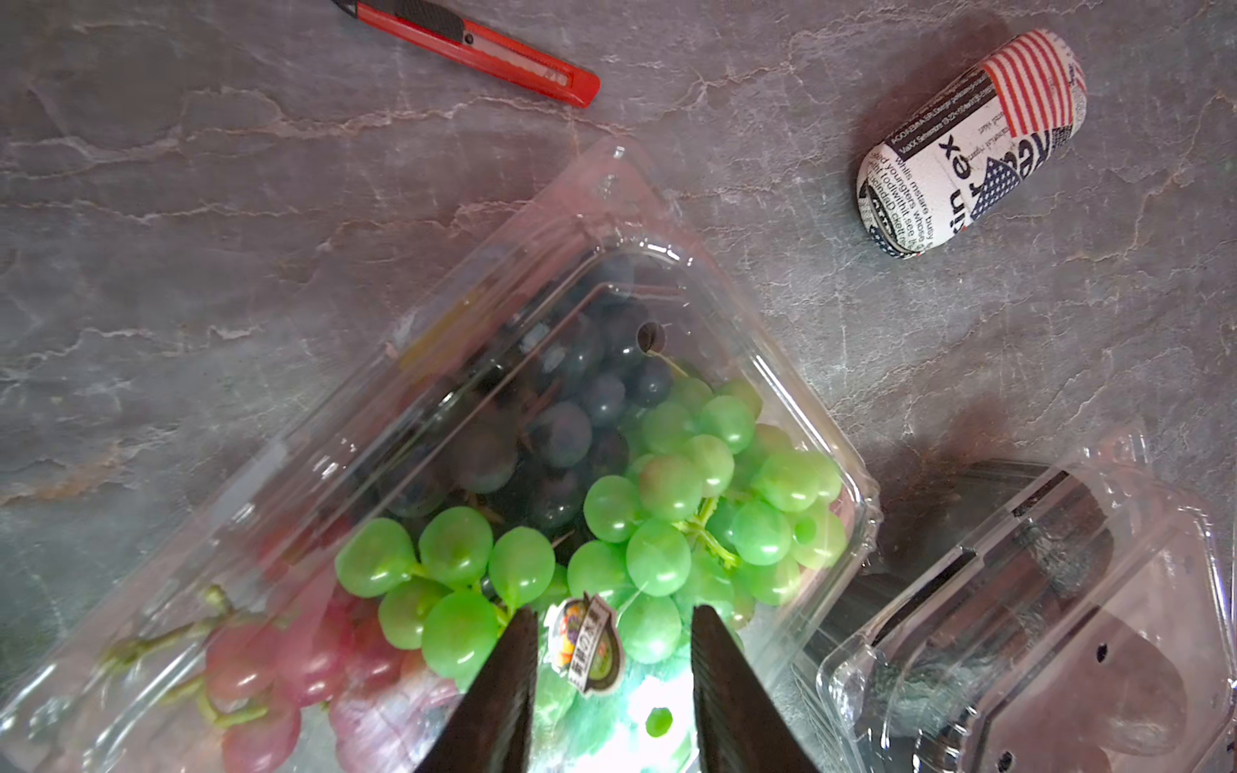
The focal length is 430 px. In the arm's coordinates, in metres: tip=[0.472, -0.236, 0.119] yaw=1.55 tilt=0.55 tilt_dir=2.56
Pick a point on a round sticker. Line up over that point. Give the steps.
Round sticker: pixel (584, 646)
Where the gripper would land: (599, 602)
Error right in the image: about -0.005 m
Error up in the image: about -0.009 m
Image right, in the arm's axes = (cos(yaw), sin(yaw)) = (cos(1.55), sin(1.55)) = (0.021, 1.000)
Image up, in the arm's axes = (-sin(yaw), cos(yaw)) = (-1.000, 0.021)
Move = error right * image right + error up * image up = -0.005 * (0.021, 1.000) + (-0.009) * (-1.000, 0.021) = (0.009, -0.005) m
New position = tip + move = (0.472, -0.236) + (0.009, -0.005) = (0.481, -0.241) m
Length of the move = sqrt(0.009^2 + (-0.005)^2) = 0.010 m
Lined up to begin with (within 0.02 m)? 0.010 < 0.02, so yes
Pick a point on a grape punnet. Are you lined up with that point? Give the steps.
Grape punnet: pixel (603, 469)
Where the gripper would land: (599, 602)
Error right in the image: about 0.007 m
Error up in the image: about 0.025 m
Image right, in the arm's axes = (cos(yaw), sin(yaw)) = (cos(1.55), sin(1.55)) = (0.021, 1.000)
Image up, in the arm's axes = (-sin(yaw), cos(yaw)) = (-1.000, 0.021)
Move = error right * image right + error up * image up = 0.007 * (0.021, 1.000) + 0.025 * (-1.000, 0.021) = (-0.025, 0.008) m
New position = tip + move = (0.472, -0.236) + (-0.025, 0.008) = (0.447, -0.228) m
Length of the move = sqrt((-0.025)^2 + 0.008^2) = 0.026 m
Lined up (within 0.02 m)? 0.026 >= 0.02, so no
